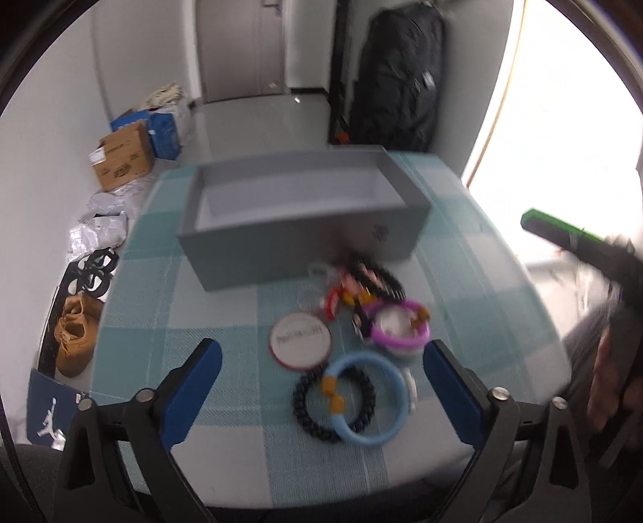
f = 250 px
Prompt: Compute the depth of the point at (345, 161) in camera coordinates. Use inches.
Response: Maybe 8.9 in.

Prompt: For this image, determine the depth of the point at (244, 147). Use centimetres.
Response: The depth is 120.4 cm.

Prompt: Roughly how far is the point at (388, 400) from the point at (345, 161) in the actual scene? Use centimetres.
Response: Around 21.1 cm.

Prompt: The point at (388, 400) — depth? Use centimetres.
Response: It's about 14.2 cm away.

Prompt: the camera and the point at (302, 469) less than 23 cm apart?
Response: Yes.

